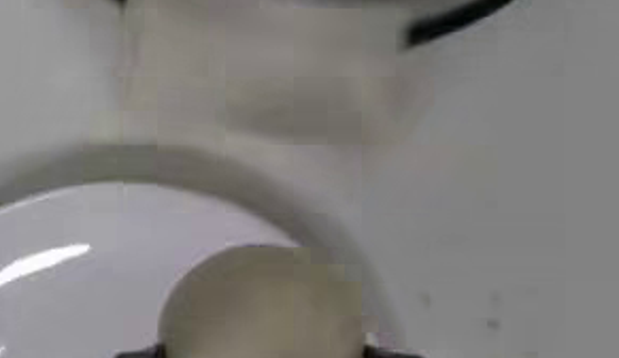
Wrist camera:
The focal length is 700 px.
depth difference (point (147, 148) farther than point (260, 346)) = 8 inches.
Euclidean distance point (260, 346) to point (496, 99) = 12 inches.
point (609, 171) distance to camera = 19 inches.
measured depth of point (496, 99) = 18 inches.
depth at point (594, 288) = 18 inches.
